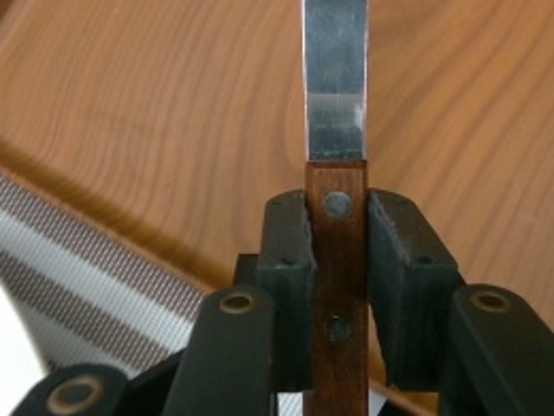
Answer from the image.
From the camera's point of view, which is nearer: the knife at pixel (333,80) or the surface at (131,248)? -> knife at pixel (333,80)
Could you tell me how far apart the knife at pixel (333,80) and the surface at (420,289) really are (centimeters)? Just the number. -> 4.5
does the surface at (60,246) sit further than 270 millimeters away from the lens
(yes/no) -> no
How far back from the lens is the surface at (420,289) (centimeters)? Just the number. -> 7.3
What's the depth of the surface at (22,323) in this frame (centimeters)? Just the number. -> 12.3
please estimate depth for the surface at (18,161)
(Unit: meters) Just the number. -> 0.156
